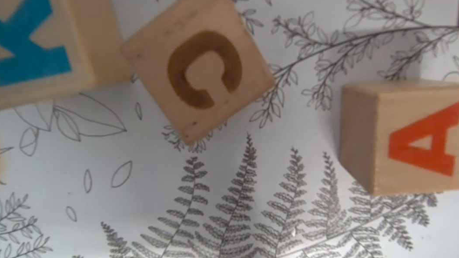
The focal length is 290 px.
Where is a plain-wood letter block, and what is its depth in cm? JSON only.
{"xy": [195, 58], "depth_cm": 7.5}
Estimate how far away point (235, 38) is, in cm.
7.4
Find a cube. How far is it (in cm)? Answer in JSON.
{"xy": [33, 16], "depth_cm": 7.1}
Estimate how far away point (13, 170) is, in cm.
11.2
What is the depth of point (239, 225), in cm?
12.1
